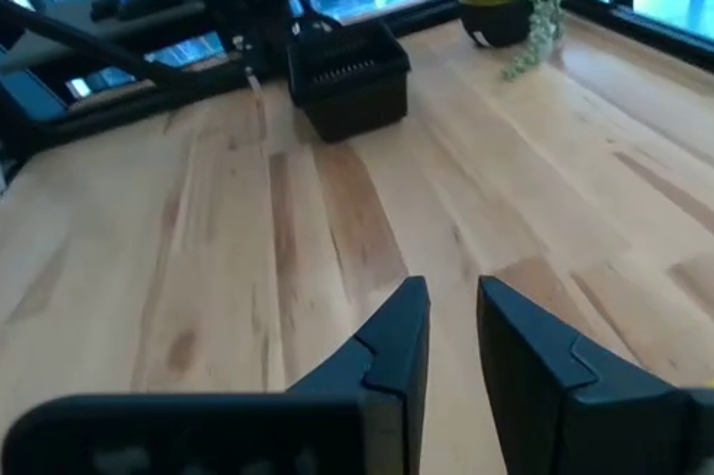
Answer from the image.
gripper lateral delta to the black basket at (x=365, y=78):
Left: 0.052 m
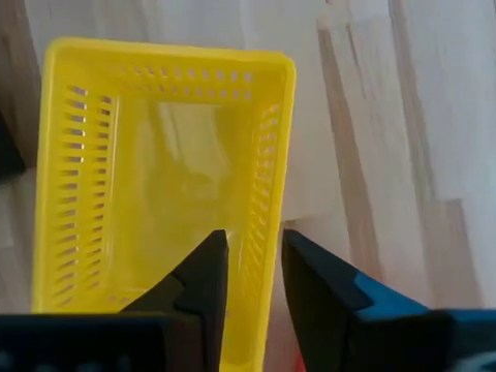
gripper lateral delta to the yellow basket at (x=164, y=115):
Left: 0.048 m
